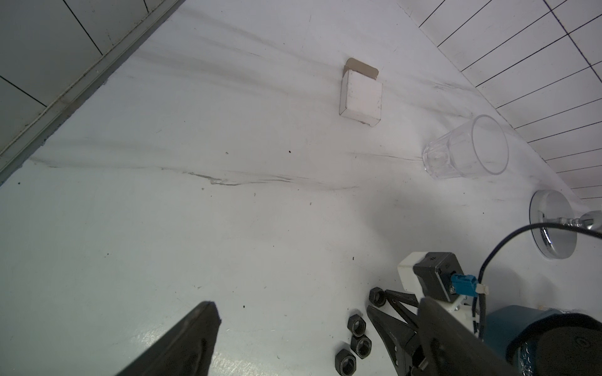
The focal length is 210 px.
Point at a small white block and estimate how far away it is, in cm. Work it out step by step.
Position in the image: (360, 89)
Opposite edges: (359, 121), (363, 75)
Apparent size = sqrt((363 - 359)^2 + (121 - 75)^2) = 46 px
True size ≈ 6.6 cm
Depth = focal length * true size / apparent size = 210 * 6.6 / 46 = 30.1 cm
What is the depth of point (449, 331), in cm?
7.1
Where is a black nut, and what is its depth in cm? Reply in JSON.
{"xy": [341, 362], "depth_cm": 25.6}
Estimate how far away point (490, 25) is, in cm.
38.1
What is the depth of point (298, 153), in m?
0.284
